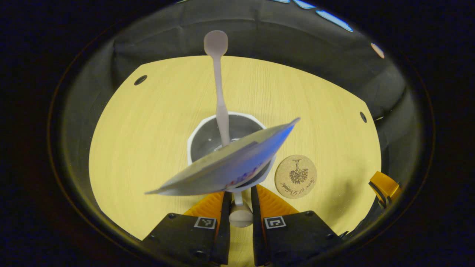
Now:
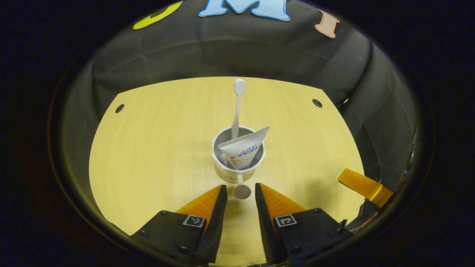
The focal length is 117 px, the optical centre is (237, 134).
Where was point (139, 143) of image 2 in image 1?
[156, 129]
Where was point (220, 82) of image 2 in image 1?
[274, 68]
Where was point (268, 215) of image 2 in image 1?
on the gripper
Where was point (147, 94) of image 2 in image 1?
[176, 67]
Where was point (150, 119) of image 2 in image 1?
[176, 99]
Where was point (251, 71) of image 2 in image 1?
[305, 64]
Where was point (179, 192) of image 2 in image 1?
hidden
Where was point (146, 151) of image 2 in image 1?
[165, 143]
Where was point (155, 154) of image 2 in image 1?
[178, 150]
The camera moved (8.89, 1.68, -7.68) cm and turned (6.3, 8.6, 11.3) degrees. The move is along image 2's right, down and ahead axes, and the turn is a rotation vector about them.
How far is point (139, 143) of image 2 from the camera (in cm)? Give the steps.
Match in image 1: (156, 129)
Lens distortion: too large to triangulate
Depth ≈ 25.7 cm
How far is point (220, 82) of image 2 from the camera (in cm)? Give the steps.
Match in image 1: (274, 68)
Lens distortion: too large to triangulate
Depth ≈ 41.6 cm
